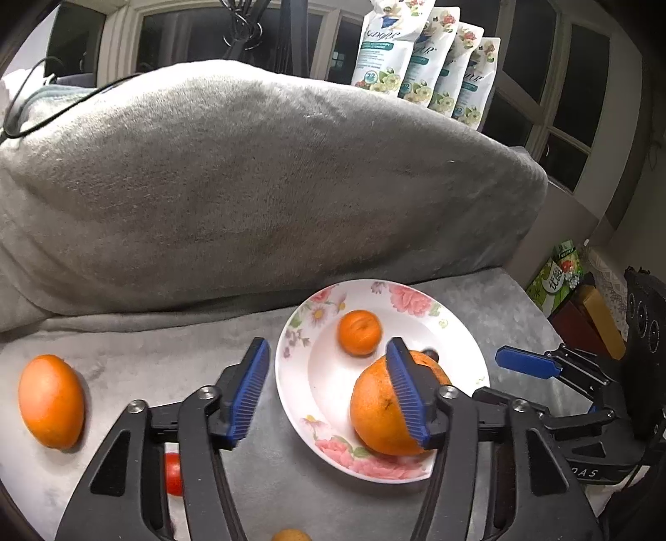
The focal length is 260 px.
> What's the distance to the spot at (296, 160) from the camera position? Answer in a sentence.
The spot at (296, 160) has a depth from the camera of 5.6in.
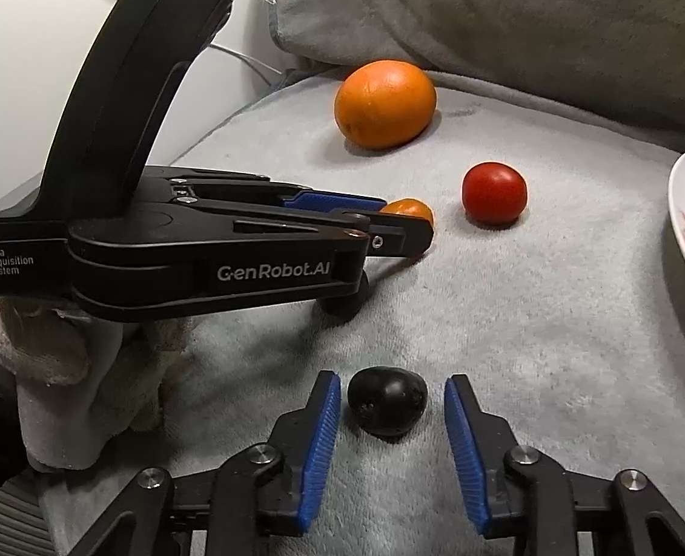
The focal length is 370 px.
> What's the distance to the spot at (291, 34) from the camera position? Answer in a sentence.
The spot at (291, 34) has a depth from the camera of 13.1in.
